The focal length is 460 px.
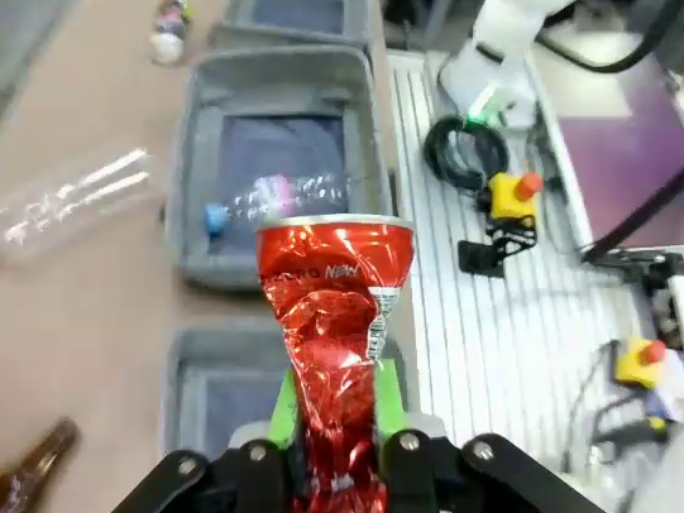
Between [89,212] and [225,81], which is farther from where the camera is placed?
[225,81]

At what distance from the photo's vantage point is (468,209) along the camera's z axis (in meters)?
0.779

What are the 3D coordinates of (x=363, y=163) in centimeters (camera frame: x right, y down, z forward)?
(2.7, -11.4, 55.5)

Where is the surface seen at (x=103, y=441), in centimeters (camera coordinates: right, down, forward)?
(-24.1, 18.6, 39.3)

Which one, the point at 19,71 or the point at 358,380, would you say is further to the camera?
the point at 19,71

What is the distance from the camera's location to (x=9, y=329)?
16.50 inches

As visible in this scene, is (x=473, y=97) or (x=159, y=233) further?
(x=473, y=97)

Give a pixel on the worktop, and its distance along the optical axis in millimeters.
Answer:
(56, 345), 425 millimeters

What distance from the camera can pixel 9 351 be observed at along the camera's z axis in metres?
0.408

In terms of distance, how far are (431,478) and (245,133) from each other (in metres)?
0.559

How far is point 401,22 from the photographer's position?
194.1cm

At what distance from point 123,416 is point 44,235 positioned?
0.246 m

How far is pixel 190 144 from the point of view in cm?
52.2

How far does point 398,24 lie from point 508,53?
143.6cm

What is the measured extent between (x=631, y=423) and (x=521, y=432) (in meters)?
0.212

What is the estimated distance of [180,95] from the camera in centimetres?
60.8

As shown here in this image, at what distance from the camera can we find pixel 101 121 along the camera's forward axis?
0.565 metres

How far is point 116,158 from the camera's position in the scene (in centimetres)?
54.4
